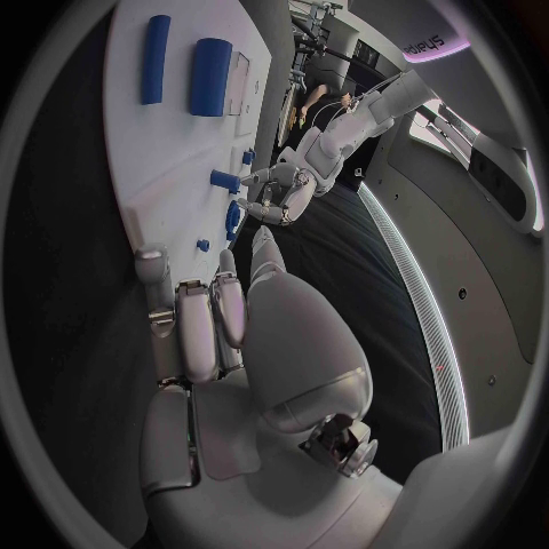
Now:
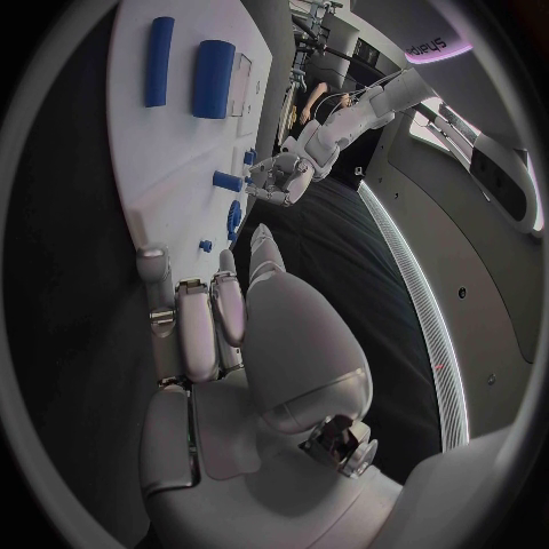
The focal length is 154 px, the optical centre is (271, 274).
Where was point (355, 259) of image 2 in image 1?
[354, 260]
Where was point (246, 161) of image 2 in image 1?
[245, 161]
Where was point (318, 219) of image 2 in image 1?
[318, 220]
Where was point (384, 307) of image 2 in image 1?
[384, 308]
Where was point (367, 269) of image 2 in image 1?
[367, 270]
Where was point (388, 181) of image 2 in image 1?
[388, 182]
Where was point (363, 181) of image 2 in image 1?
[363, 182]
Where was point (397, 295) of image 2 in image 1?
[397, 296]
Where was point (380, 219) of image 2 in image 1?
[380, 220]
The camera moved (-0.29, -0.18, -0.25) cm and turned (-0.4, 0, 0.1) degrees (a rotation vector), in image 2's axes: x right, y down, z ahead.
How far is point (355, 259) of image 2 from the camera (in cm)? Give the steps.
Match in image 1: (354, 260)
Lens distortion: too large to triangulate
Depth by eye ≈ 128.5 cm
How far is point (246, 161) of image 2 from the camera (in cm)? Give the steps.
Match in image 1: (245, 161)
Lens distortion: too large to triangulate
Depth by eye ≈ 29.2 cm
